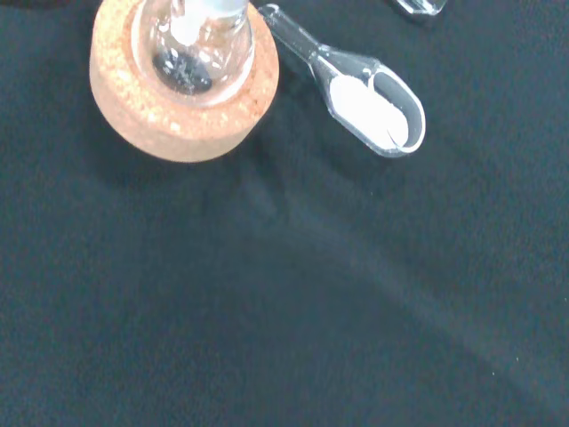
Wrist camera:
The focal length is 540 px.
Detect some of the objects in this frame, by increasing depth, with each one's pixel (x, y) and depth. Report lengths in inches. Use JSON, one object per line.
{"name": "cork ring stand", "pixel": [160, 126], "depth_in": 8.6}
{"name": "clear glass weighing funnel", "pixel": [366, 97], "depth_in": 11.1}
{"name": "white powder", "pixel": [365, 109], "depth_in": 11.1}

